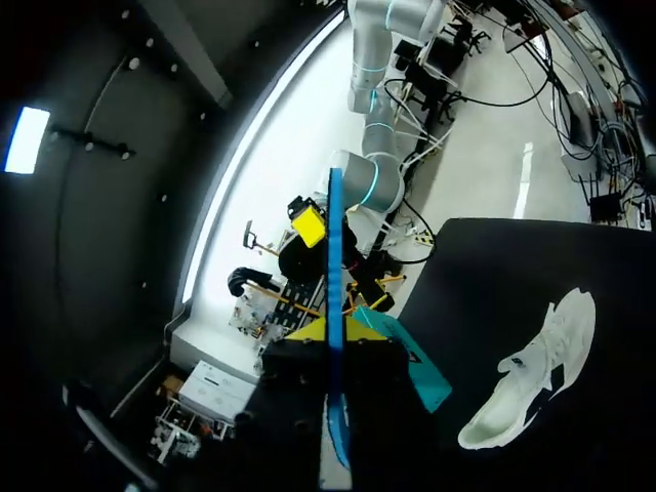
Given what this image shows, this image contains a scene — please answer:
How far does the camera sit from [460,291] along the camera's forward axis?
487 millimetres

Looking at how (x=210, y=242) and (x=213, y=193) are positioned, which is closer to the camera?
(x=213, y=193)

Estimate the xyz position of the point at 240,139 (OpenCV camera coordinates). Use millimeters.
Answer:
(-1274, -1387, 2537)

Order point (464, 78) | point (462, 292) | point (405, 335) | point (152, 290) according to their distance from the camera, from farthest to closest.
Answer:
point (152, 290) → point (464, 78) → point (405, 335) → point (462, 292)

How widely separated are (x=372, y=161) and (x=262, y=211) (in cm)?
295.8

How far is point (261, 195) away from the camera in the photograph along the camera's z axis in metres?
3.11

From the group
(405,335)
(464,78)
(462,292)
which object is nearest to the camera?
(462,292)

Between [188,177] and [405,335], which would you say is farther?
[188,177]

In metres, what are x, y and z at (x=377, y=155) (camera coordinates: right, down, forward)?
(0.096, -0.185, 0.435)

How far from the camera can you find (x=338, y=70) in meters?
2.94

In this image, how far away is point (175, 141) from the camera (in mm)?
2213

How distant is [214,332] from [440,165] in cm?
453.7

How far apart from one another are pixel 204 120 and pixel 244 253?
88.92 inches

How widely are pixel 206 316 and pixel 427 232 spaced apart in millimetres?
3785

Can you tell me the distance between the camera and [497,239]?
42.5 cm

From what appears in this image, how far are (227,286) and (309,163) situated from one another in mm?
2379

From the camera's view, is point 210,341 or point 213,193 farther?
point 210,341

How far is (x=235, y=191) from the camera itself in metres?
3.08

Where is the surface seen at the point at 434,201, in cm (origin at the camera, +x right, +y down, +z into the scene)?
(117.4, -46.1, 229.5)

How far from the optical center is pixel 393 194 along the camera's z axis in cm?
41.2

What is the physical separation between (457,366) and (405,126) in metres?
3.44

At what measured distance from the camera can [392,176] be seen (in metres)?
0.41

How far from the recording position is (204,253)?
3152 mm
